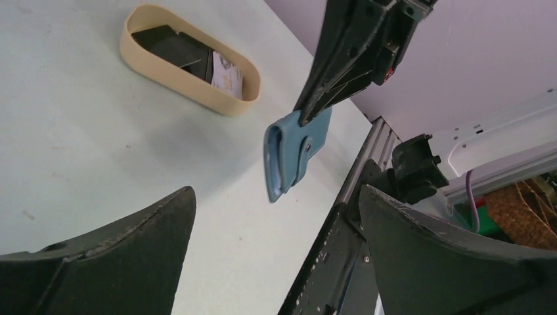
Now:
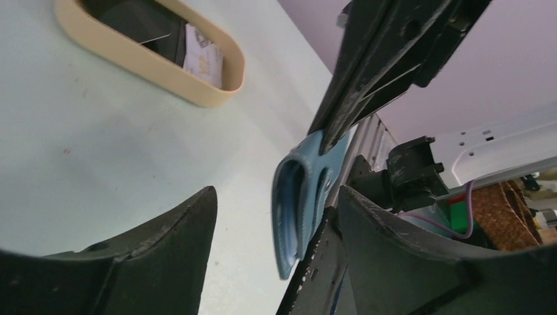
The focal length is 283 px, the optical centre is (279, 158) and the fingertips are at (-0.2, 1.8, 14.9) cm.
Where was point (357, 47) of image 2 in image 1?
[323, 59]
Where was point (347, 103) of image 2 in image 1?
[315, 94]
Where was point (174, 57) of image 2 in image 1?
[204, 76]
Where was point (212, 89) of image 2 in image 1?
[234, 100]
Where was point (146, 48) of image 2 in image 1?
[184, 70]
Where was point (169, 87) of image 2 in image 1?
[201, 101]
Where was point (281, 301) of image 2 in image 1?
[297, 276]
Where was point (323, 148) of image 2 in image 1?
[301, 122]
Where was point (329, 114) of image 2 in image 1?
[305, 100]
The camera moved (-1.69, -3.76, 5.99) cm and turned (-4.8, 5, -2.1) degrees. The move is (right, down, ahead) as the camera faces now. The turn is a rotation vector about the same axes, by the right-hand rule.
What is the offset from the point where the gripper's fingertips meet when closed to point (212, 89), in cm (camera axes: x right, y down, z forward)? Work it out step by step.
Same point in image 1: (234, 100)
Lens distortion: small
With the camera's turn undone = (234, 100) rotated by (4.8, -5, 2.1) degrees = (210, 71)
Disparity in y = 71 - 89 = -18 px
Pixels from centre = 71 - 158 = -87 px
Depth = (focal length * move down - pixels from centre * move ahead) / disparity = (283 * (-3.76) - (-87) * 5.99) / (-18) = (-1064.08 - (-521.13)) / (-18) = -542.95 / (-18) = 30.2 cm
Right of the camera = (x - centre x) * depth / focal length = (212 - 279) * 30.2 / 283 = -7.1 cm
Down from the camera = (y - centre y) * depth / focal length = (89 - 158) * 30.2 / 283 = -7.4 cm
From the fingertips = (right, down, depth) - fingertips = (-7.1, -7.4, 30.2) - (-0.2, 1.8, 14.9) = (-6.9, -9.2, 15.3) cm
Between the fingers? no
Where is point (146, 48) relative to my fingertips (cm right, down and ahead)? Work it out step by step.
Same point in image 1: (184, 70)
Lens distortion: small, but the point shifts too little to triangulate reliably
Estimated depth: about 28.1 cm
Right of the camera: about -13.3 cm
Down from the camera: about -11.1 cm
From the fingertips = (right, down, depth) - fingertips = (-13.3, -11.1, 28.1) - (-0.2, 1.8, 14.9) = (-13.1, -12.9, 13.2) cm
Between the fingers? no
